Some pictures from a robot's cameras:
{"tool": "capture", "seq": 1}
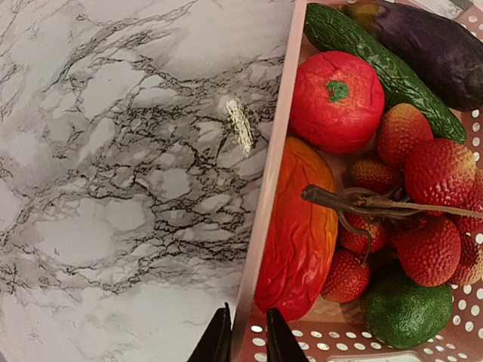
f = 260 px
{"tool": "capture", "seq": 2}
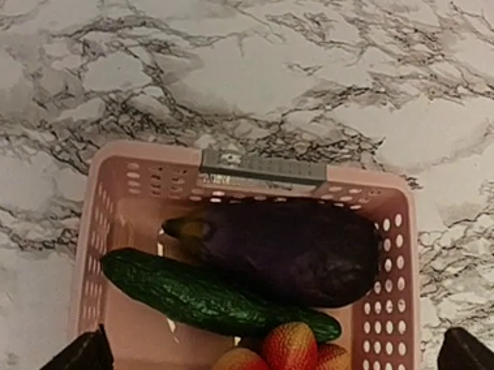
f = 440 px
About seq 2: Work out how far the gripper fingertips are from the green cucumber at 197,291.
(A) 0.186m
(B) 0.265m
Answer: A
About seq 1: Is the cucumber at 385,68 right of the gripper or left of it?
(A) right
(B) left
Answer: A
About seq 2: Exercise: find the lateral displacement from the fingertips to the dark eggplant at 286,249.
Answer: right 0.009m
